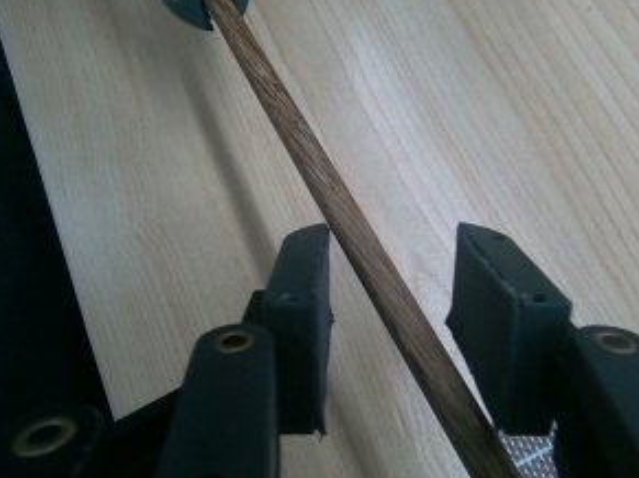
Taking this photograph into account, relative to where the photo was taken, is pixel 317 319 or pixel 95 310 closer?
pixel 317 319

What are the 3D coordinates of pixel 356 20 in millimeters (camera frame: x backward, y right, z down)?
(-174, 14, -80)

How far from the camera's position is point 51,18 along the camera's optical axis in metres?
0.176

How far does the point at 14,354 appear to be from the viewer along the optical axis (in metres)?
0.155

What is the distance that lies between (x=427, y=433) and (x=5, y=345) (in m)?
0.132

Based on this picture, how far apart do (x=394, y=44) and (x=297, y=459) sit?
141 mm

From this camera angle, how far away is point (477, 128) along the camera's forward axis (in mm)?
161

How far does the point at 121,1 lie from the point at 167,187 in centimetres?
7.7

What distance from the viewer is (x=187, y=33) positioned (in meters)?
0.173

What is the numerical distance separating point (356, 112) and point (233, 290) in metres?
0.073

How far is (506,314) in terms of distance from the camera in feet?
0.245

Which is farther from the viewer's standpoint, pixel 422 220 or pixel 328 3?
pixel 328 3

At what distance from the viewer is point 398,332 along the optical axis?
0.081 m

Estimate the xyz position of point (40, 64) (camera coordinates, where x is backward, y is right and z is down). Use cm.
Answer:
(-17.0, -9.6, -6.1)

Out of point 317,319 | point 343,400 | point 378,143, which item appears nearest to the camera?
point 317,319

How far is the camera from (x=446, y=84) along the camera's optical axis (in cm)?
16.6

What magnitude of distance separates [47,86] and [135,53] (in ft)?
0.102

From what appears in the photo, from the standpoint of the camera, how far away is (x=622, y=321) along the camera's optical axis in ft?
0.466

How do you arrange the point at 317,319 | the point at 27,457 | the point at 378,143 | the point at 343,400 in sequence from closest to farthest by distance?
the point at 27,457, the point at 317,319, the point at 343,400, the point at 378,143

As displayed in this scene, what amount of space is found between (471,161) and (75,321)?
14.0cm

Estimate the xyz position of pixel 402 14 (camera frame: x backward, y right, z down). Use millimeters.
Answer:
(-175, 31, -84)

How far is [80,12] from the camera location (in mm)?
177
